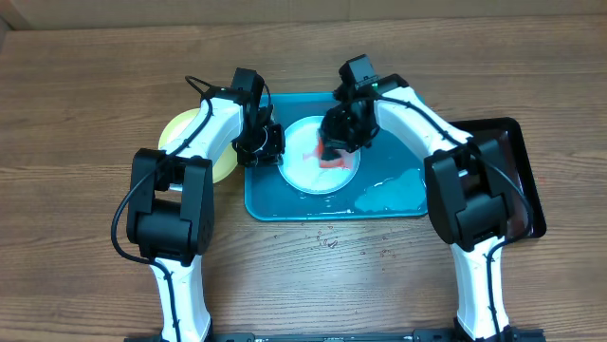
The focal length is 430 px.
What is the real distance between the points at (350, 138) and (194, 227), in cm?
42.0
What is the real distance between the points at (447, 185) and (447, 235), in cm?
7.5
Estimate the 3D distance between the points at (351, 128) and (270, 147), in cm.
16.1
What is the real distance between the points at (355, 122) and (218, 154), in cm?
31.1
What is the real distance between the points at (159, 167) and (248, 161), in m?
0.32
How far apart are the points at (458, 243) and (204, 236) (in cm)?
33.2
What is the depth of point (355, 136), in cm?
84.2
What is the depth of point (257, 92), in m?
0.80
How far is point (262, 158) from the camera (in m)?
0.85
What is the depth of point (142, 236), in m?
0.53
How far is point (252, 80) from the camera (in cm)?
78.1
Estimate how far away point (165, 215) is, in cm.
53.1
